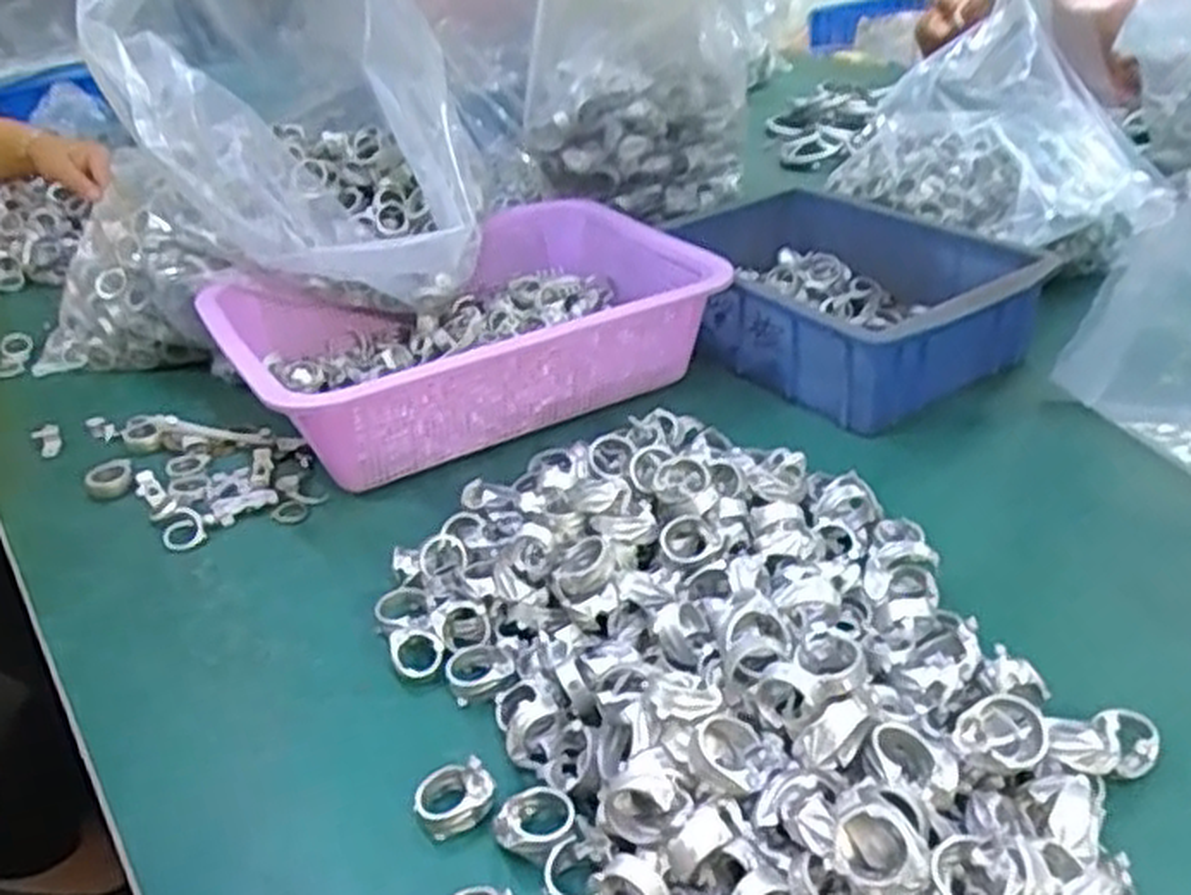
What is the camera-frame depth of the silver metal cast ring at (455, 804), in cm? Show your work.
Edge pixels: (419, 821), (492, 776)
Physical size across the view ≈ 3.3 cm
Apparent size = √((492 - 419)² + (821 - 776)²) = 86 px
Focal length ≈ 990 px
Depth = focal length · physical size / apparent size = 990 · 3.3 / 86 = 38.0 cm
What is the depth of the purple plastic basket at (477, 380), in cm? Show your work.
Edge pixels: (252, 391), (732, 267)
Physical size across the view ≈ 32.9 cm
Apparent size = √((732 - 252)² + (391 - 267)²) = 496 px
Depth = focal length · physical size / apparent size = 990 · 32.9 / 496 = 65.7 cm
